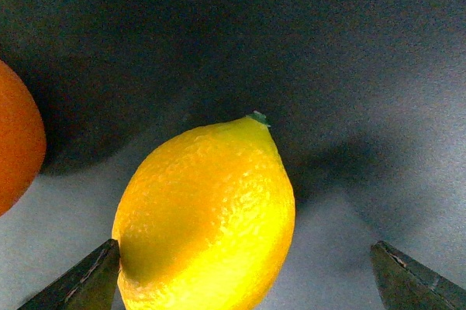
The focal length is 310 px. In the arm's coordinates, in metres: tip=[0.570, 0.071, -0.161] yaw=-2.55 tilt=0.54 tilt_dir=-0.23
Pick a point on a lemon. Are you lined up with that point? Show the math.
Lemon: pixel (206, 225)
Spot straight below the gripper: (242, 252)
Gap right in the image ≈ -0.006 m
Gap up in the image ≈ 0.013 m
Image right, in the arm's axes = (cos(yaw), sin(yaw)) = (cos(-2.55), sin(-2.55)) = (-0.830, -0.558)
Image up, in the arm's axes = (-sin(yaw), cos(yaw)) = (0.558, -0.830)
Move = gap right × image right + gap up × image up = -0.006 × (-0.830, -0.558) + 0.013 × (0.558, -0.830) = (0.012, -0.007) m
New position = tip + move = (0.570, 0.071) + (0.012, -0.007) = (0.582, 0.064) m
Distance to move = √(0.012² + (-0.007)²) = 0.014 m
Lined up (within 0.02 m)? 0.014 < 0.02, so yes
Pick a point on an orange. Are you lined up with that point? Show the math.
Orange: pixel (1, 132)
Spot straight below the gripper: (242, 252)
Gap right in the image ≈ -0.107 m
Gap up in the image ≈ 0.038 m
Image right, in the arm's axes = (cos(yaw), sin(yaw)) = (cos(-2.55), sin(-2.55)) = (-0.830, -0.558)
Image up, in the arm's axes = (-sin(yaw), cos(yaw)) = (0.558, -0.830)
Move = gap right × image right + gap up × image up = -0.107 × (-0.830, -0.558) + 0.038 × (0.558, -0.830) = (0.110, 0.028) m
New position = tip + move = (0.570, 0.071) + (0.110, 0.028) = (0.680, 0.099) m
Distance to move = √(0.110² + 0.028²) = 0.114 m
Lined up (within 0.02 m)? 0.114 ≥ 0.02, so no
